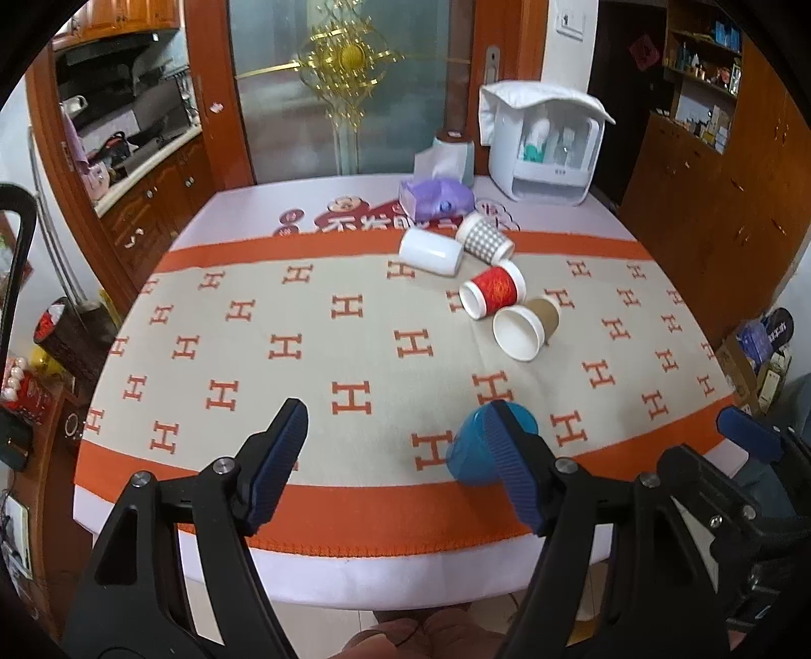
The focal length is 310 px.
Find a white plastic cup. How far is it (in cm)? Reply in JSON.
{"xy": [424, 250], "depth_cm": 51.4}
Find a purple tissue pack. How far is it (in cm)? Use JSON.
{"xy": [435, 197], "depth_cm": 63.4}
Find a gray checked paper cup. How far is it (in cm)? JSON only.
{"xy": [480, 239], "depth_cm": 53.3}
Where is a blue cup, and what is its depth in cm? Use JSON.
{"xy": [469, 459], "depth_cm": 27.4}
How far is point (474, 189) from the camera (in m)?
0.78
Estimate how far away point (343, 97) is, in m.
0.69
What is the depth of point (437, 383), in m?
0.41
